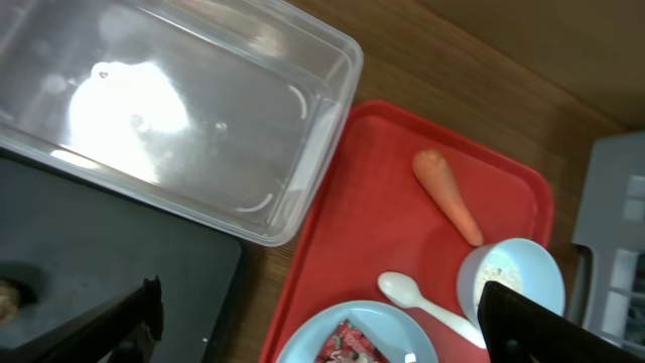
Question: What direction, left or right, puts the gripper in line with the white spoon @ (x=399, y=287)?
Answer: In this image, the white spoon @ (x=399, y=287) sits on the gripper's right.

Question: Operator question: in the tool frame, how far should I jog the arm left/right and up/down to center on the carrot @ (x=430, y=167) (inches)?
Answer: The sideways and vertical offset from the gripper's axis to the carrot @ (x=430, y=167) is 4.6 in to the right and 2.8 in down.

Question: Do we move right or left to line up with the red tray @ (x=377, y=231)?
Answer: For alignment with the red tray @ (x=377, y=231), the direction of travel is right.

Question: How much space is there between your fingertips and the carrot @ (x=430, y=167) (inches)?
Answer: Distance from the claw tips to the carrot @ (x=430, y=167) is estimated at 11.5 in.

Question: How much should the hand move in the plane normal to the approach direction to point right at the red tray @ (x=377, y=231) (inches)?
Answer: The alignment correction needed for the red tray @ (x=377, y=231) in the end effector's frame is 2.4 in to the right and 5.5 in down.

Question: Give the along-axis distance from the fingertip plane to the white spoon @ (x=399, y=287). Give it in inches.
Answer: The forward offset of the white spoon @ (x=399, y=287) from the gripper's fingertips along the gripper's pointing direction is 7.8 in.

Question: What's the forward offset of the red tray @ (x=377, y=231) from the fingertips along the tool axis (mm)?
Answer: In the gripper's forward direction, the gap from the tips to the red tray @ (x=377, y=231) measures 237 mm.

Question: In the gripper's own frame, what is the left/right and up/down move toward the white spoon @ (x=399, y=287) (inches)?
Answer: To center the white spoon @ (x=399, y=287) on the tool axis, the gripper moves 3.3 in to the right and 7.4 in down.

